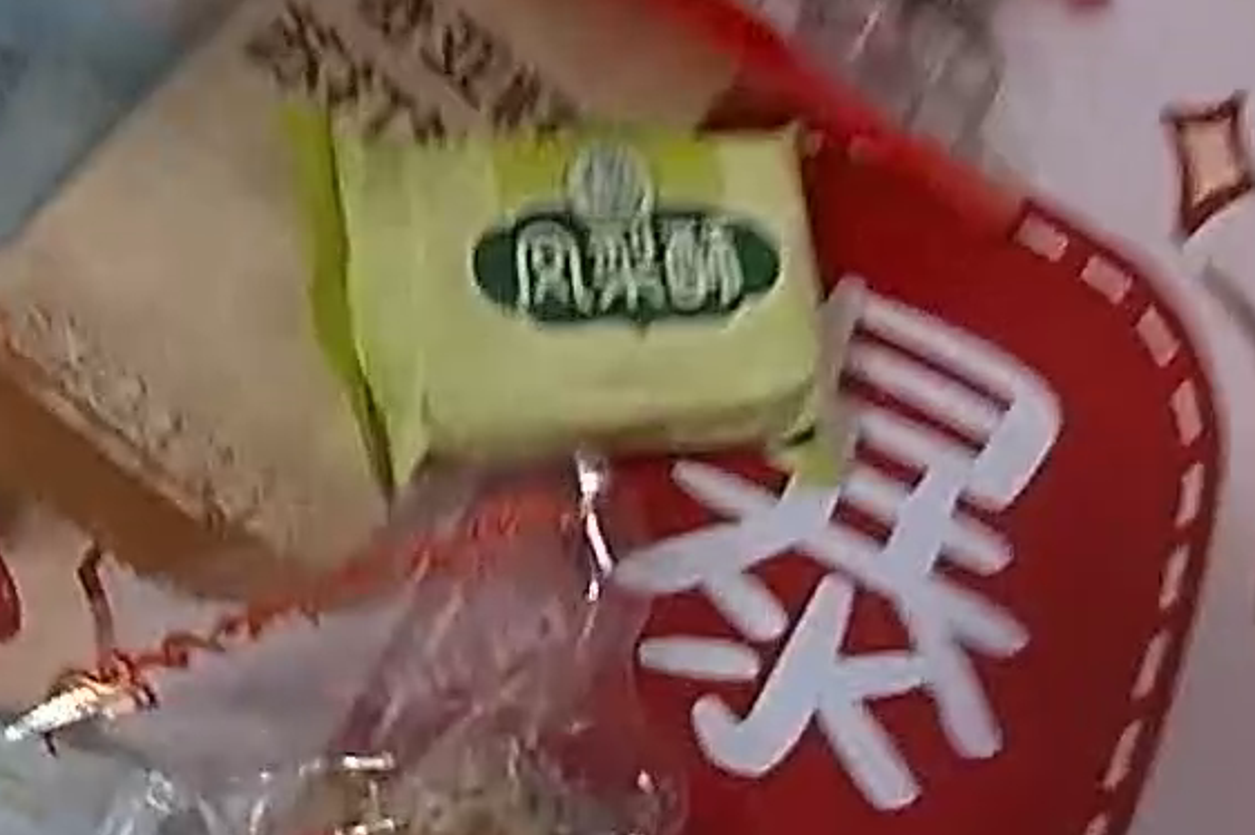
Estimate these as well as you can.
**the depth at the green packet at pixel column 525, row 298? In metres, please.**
0.156 metres.

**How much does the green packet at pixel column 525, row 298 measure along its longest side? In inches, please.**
2.4 inches.

